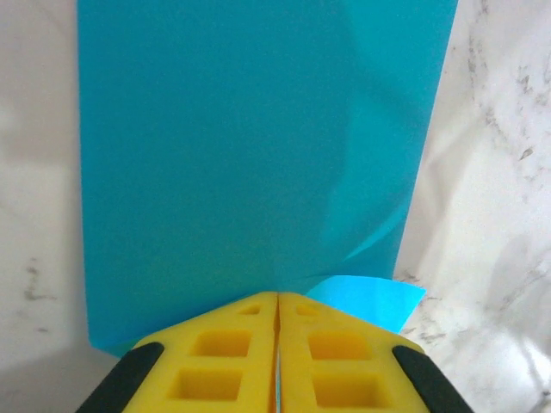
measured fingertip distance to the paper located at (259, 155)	1.8 in
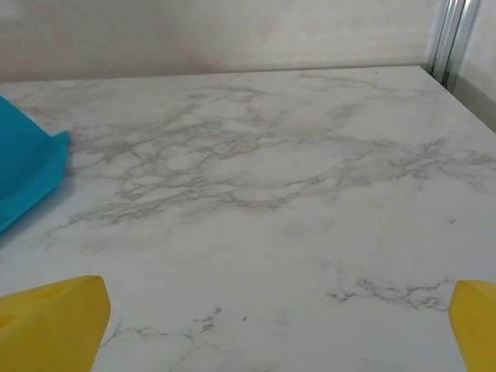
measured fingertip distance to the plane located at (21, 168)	11.9 in
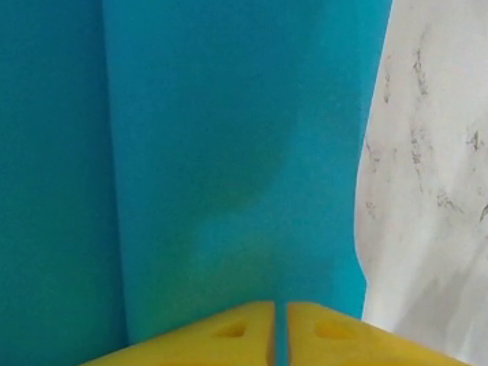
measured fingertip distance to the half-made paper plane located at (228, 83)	1.8 in
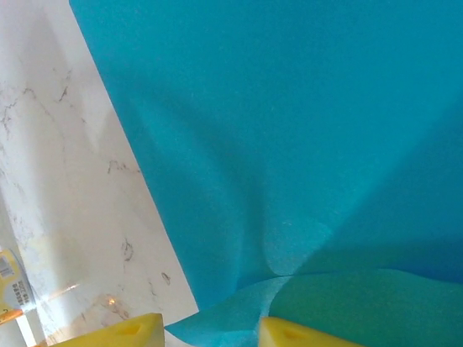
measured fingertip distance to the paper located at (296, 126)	2.4 in
